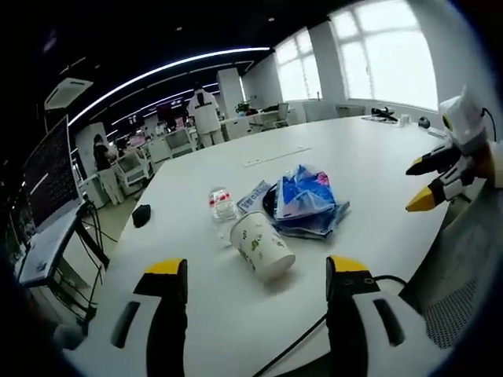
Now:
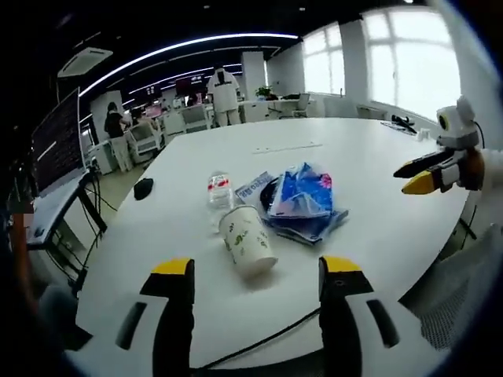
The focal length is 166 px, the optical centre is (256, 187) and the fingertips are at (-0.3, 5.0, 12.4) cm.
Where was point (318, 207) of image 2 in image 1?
[322, 202]
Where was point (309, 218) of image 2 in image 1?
[315, 214]
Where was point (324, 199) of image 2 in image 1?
[325, 195]
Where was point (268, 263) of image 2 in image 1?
[288, 261]
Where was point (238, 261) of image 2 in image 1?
[257, 265]
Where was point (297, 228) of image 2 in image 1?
[306, 225]
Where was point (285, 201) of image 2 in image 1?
[289, 202]
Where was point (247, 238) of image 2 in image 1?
[263, 241]
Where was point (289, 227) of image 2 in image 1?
[298, 226]
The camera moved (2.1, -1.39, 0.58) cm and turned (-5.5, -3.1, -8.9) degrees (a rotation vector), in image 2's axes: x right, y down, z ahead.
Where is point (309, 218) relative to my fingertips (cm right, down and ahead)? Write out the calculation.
In image 1: (315, 214)
Lens distortion: too large to triangulate
Depth by eye ~ 25.9 cm
Right of the camera ~ 8.6 cm
Down from the camera ~ 5.2 cm
From the fingertips = (right, down, depth) - fingertips = (8.6, 5.2, 25.9) - (-0.3, 5.0, 12.4) = (8.9, 0.2, 13.5) cm
Is that point where the fingertips would close? no
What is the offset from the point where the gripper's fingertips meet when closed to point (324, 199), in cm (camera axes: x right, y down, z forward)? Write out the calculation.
In image 1: (325, 195)
Lens distortion: small
Corrected for the turn = (325, 195) rotated by (5.5, 3.1, 8.9) degrees = (335, 191)
Shift in x = 335 - 324 = 11 px
Pixels from centre = 335 - 256 = 79 px
Depth = (focal length * move right - pixels from centre * move ahead) / shift = (166 * 2.1 - 79 * 0.58) / 11 = (348.6 - 45.82) / 11 = 302.78 / 11 = 27.5 cm
Right of the camera ~ 12.0 cm
Down from the camera ~ 2.2 cm
From the fingertips = (right, down, depth) - fingertips = (12.0, 2.2, 27.5) - (-0.3, 5.0, 12.4) = (12.3, -2.8, 15.1) cm
Is that point where the fingertips would close? no
